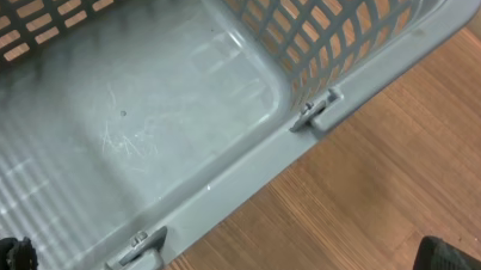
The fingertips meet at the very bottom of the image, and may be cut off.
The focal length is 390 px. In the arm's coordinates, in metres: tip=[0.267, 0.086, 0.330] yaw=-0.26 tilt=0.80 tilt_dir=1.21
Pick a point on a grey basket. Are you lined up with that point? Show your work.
Grey basket: at (105, 127)
Going straight down, the gripper lands at: (183, 256)
Offset right in the picture ≈ -0.091 m
Offset up in the picture ≈ 0.133 m
Picture right, in the arm's axes = (cos(yaw), sin(yaw)) = (cos(-0.26), sin(-0.26)) = (0.966, -0.257)
Picture up, in the arm's axes = (-sin(yaw), cos(yaw)) = (0.257, 0.966)
Move = offset right · picture right + offset up · picture up = -0.091 · (0.966, -0.257) + 0.133 · (0.257, 0.966) = (-0.054, 0.152) m
New position = tip + move = (0.267, 0.086) + (-0.054, 0.152) = (0.213, 0.238) m
Distance to move = √((-0.054)² + 0.152²) = 0.161 m
Lined up (within 0.02 m)? 0.161 ≥ 0.02, so no
